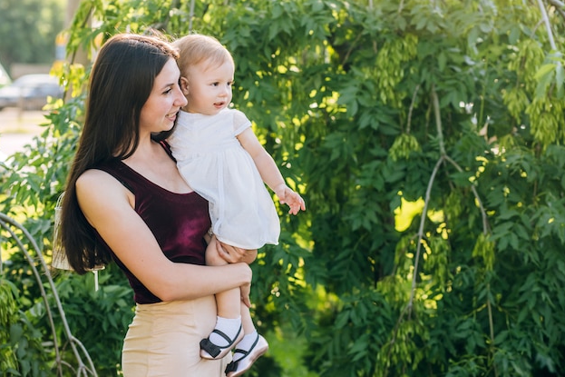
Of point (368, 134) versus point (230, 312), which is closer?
point (230, 312)

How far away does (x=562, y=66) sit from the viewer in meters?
3.58

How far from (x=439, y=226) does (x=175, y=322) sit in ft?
8.17

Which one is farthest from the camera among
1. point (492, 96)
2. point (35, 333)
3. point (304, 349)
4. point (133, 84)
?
point (304, 349)

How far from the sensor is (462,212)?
14.3 ft

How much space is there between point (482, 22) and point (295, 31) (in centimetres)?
91

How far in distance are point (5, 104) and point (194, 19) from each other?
30061 mm

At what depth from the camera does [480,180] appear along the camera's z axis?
418 centimetres

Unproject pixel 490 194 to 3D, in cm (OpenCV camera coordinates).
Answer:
(101, 3, 410)

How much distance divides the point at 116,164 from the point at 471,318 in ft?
7.92

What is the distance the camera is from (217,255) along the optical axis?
7.68 ft

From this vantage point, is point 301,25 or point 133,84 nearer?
point 133,84

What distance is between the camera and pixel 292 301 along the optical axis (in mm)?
4191

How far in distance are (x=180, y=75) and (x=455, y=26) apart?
7.42 feet

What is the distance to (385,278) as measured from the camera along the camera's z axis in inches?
167

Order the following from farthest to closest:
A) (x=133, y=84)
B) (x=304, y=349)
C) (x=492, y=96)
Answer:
1. (x=304, y=349)
2. (x=492, y=96)
3. (x=133, y=84)

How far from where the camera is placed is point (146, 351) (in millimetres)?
2254

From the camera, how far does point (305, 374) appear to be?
5.61 m

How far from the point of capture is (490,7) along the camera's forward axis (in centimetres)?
414

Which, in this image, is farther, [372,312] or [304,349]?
[304,349]

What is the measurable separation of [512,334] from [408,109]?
1.27 meters

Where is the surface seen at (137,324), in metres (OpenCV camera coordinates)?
(-0.40, 0.37, 2.29)

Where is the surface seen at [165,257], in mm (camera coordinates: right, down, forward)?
(-301, 178, 2166)
